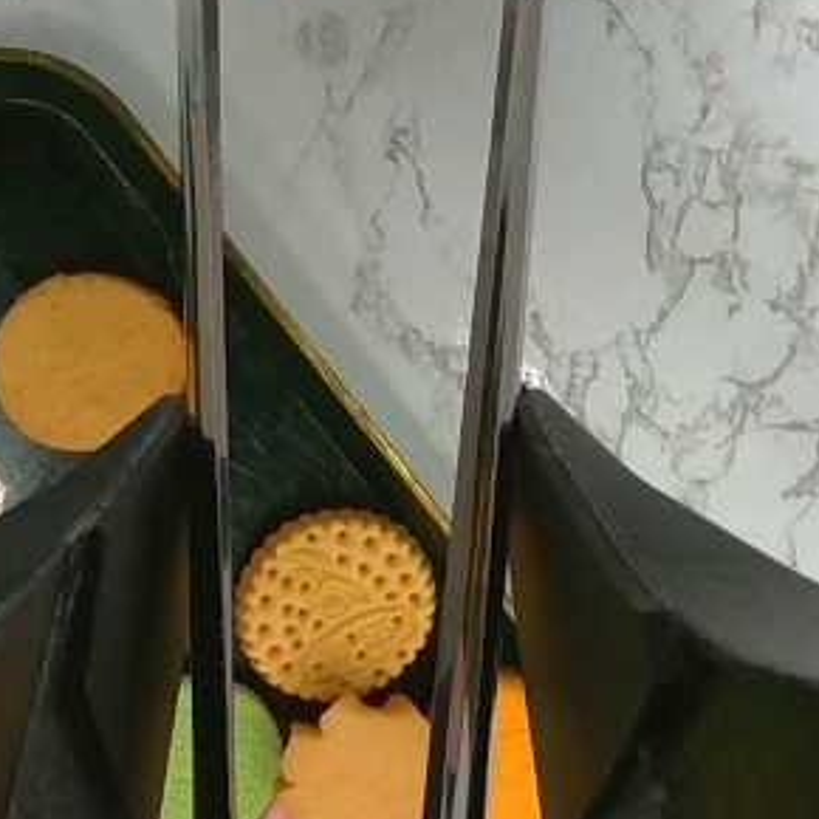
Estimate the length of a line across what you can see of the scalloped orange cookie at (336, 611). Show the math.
Real size ≈ 4.6 cm
Endpoints: (336, 512), (336, 696)
Size in pixels = 696 - 512 = 184 px
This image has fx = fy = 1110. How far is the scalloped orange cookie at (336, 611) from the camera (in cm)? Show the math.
Distance = focal length * real size / size in pixels = 1110 * 4.6 / 184 = 27.8 cm
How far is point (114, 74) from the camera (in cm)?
25.1
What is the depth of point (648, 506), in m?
0.101
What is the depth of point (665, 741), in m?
0.071
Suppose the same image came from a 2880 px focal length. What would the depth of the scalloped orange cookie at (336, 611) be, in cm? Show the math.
Distance = focal length * real size / size in pixels = 2880 * 4.6 / 184 = 72.0 cm
